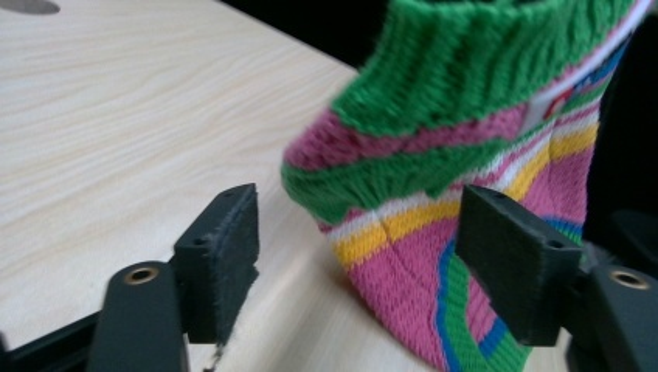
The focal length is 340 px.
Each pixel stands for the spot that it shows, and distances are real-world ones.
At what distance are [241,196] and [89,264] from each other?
10.3 centimetres

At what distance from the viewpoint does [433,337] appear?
165mm

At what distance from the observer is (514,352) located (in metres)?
0.17

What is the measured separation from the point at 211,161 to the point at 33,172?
0.298 ft

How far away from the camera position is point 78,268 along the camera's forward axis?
144mm

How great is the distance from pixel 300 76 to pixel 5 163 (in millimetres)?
271

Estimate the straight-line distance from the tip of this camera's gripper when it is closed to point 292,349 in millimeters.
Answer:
79

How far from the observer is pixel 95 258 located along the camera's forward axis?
0.15 m

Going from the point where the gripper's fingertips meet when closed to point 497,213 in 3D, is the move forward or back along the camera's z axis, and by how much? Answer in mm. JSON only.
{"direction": "back", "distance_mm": 30}

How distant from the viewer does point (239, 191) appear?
0.315ft

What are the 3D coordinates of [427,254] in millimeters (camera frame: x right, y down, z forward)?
(47, 33, 161)

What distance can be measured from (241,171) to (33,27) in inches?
8.85

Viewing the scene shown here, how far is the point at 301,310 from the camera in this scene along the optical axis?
0.17 metres

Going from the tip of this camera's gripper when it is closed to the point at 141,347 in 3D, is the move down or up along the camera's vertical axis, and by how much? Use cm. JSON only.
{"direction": "down", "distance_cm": 1.6}

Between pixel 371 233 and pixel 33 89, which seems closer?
pixel 371 233

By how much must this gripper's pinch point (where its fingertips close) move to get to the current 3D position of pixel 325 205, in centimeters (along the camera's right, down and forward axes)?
(-1.1, 0.1, 3.2)

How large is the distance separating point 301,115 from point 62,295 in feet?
0.74

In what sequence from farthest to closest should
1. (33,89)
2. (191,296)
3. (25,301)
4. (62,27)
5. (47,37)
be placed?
1. (62,27)
2. (47,37)
3. (33,89)
4. (25,301)
5. (191,296)

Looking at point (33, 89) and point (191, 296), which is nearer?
point (191, 296)

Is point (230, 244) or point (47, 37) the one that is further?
point (47, 37)

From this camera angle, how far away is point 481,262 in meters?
0.09

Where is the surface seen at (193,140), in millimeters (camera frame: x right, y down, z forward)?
(-95, -32, 234)

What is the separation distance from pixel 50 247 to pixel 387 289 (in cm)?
15.3

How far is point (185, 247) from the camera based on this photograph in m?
0.07

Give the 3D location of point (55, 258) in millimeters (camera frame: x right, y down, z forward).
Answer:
(-118, 31, 144)

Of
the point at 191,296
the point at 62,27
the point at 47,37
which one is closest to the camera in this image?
the point at 191,296

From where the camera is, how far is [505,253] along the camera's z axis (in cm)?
8.0
